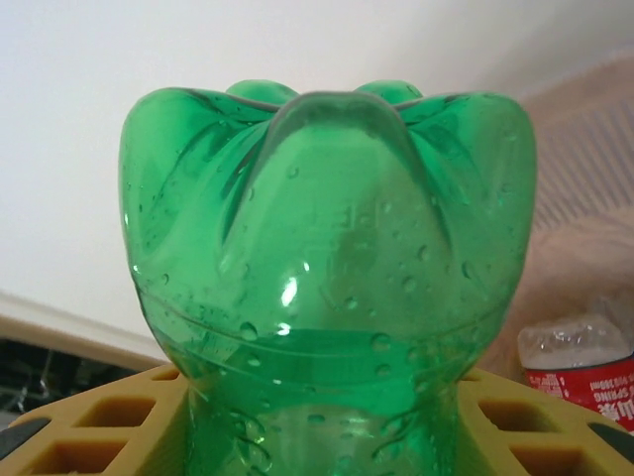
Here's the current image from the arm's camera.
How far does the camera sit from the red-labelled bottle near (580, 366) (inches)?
8.9 in
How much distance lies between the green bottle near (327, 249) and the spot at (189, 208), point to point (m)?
0.024 m
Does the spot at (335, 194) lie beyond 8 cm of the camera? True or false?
false
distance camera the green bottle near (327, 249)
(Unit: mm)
61 mm
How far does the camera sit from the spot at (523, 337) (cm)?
26.2 cm
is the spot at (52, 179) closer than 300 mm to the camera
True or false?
false
